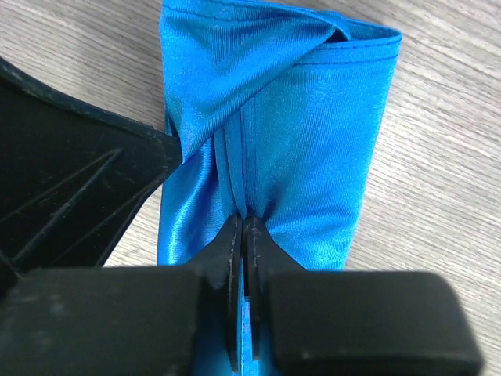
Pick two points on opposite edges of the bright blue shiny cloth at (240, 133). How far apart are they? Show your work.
Physical span: about 8.6 cm
Endpoints: (167, 131), (375, 137)
Apparent span = sqrt((375 - 167)^2 + (137 - 131)^2) = 208 px
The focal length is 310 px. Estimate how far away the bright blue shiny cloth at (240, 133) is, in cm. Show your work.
Distance = focal length * physical span / apparent span = 310 * 8.6 / 208 = 12.8 cm
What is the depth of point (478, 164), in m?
0.134
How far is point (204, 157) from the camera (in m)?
0.132
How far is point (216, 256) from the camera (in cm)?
9.4
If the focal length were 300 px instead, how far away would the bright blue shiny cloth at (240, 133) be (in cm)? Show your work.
Distance = focal length * physical span / apparent span = 300 * 8.6 / 208 = 12.4 cm
